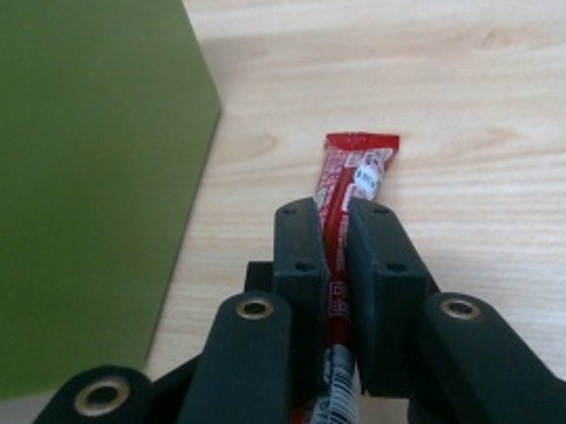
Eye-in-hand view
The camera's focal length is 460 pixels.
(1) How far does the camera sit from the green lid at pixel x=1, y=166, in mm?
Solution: ~85 millimetres.
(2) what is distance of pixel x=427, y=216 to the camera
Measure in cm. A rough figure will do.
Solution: ~15 centimetres.
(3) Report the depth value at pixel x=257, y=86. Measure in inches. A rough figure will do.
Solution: ~8 inches.
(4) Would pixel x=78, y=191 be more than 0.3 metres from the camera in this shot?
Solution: No.
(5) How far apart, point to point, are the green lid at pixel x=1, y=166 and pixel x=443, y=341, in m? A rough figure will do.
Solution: ~0.08 metres.
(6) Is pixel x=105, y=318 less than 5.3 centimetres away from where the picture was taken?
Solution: No.
